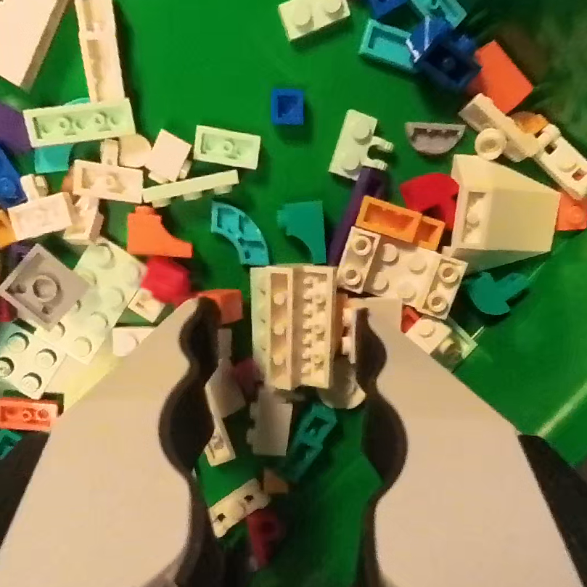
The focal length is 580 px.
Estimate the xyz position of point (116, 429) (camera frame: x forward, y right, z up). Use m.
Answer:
(0.092, -0.029, -0.023)

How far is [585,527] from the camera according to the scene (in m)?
0.07

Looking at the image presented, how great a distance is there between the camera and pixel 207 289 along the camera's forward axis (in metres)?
0.16

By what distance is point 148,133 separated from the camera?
0.15 m

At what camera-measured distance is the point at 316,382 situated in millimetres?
151

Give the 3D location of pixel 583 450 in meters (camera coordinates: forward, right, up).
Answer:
(0.131, 0.066, -0.037)

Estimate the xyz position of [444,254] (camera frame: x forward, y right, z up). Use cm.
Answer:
(16.3, 4.1, 0.9)

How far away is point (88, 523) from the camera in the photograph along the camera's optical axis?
0.242ft

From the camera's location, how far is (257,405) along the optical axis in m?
0.16

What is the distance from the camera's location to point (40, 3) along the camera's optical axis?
138 millimetres

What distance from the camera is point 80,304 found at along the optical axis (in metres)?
0.15

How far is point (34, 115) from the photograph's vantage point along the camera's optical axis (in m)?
0.14
